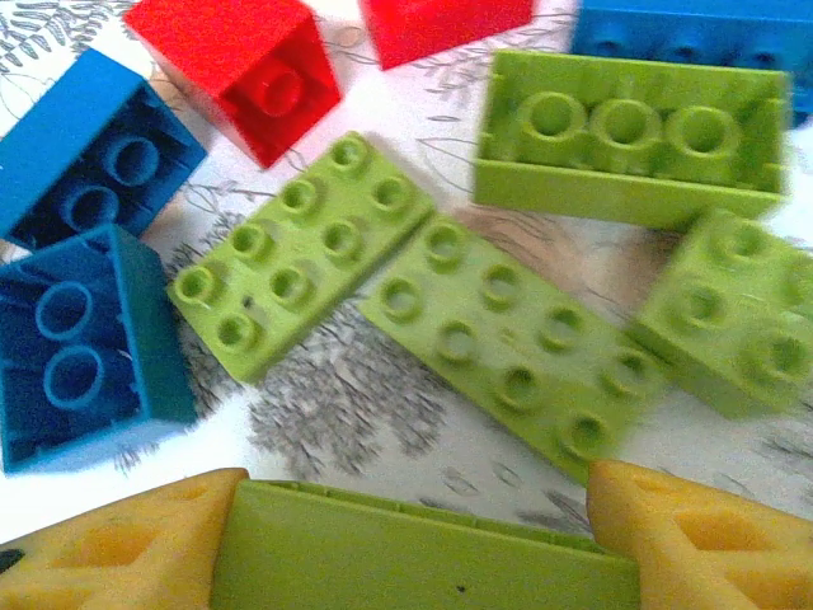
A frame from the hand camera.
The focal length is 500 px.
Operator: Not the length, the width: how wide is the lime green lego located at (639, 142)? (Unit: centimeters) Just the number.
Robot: 3.5
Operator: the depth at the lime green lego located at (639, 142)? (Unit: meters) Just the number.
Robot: 0.106
